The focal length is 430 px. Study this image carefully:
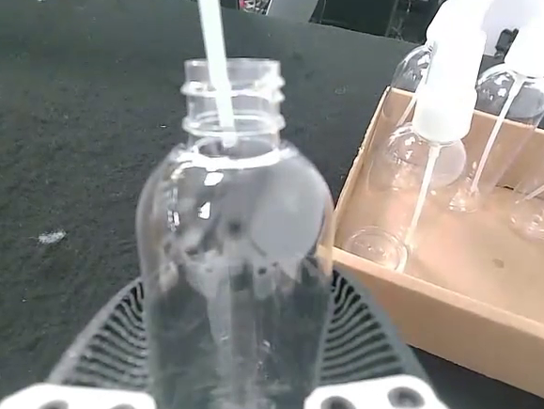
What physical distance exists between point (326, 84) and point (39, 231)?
24.5cm

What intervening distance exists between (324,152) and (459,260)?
0.116m

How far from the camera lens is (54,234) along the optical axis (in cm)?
25.8

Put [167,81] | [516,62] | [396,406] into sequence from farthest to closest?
[167,81] > [516,62] > [396,406]

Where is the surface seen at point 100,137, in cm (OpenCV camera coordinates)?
(-12.5, -4.8, 30.6)

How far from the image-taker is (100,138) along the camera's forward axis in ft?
1.003

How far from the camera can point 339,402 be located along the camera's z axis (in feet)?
0.320

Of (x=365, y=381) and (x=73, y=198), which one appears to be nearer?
(x=365, y=381)

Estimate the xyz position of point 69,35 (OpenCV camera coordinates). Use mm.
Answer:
(-180, -150, 373)

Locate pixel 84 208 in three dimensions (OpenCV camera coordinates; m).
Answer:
(-0.120, 0.002, 0.270)

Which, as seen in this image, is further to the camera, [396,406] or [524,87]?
[524,87]

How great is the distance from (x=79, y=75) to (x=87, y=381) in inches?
11.98

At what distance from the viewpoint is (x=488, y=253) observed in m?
0.269

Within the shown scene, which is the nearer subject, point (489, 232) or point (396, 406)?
point (396, 406)

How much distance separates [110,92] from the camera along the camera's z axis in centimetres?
33.5

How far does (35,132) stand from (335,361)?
284mm

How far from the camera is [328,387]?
100mm

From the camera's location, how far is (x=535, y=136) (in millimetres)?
279

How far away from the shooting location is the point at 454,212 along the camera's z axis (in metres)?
0.286

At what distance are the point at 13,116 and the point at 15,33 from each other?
0.360ft

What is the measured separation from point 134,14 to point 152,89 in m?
0.110

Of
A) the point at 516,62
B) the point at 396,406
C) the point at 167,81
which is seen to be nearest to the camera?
the point at 396,406

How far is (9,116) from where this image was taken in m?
0.312
